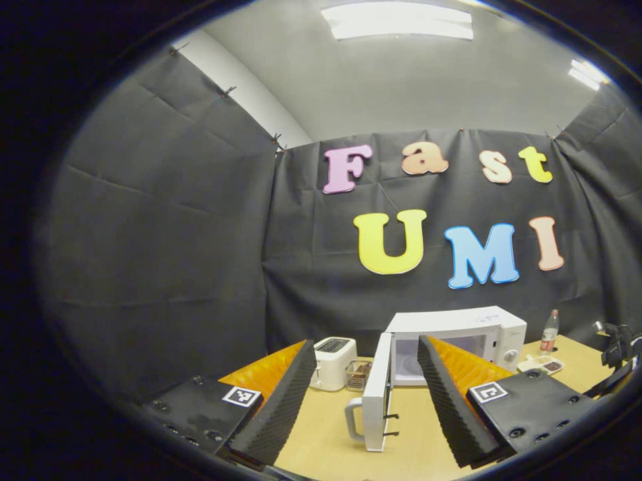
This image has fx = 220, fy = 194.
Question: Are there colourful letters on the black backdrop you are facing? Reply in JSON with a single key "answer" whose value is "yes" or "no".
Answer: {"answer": "yes"}

Question: Which is further into the scene, the toaster at (332,362) or the surface at (247,246)?
Answer: The surface at (247,246).

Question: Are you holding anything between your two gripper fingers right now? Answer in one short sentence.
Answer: No, I am not holding anything between my fingers.

Question: is the surface at (487,140) further away than 40 centimetres from cam
Answer: Yes.

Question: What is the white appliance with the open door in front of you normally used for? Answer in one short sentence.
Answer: It is normally used for heating or cooking food.

Question: How far is it from the toaster at (332,362) over to the surface at (325,397)?
Answer: Approximately 16.5 centimetres.

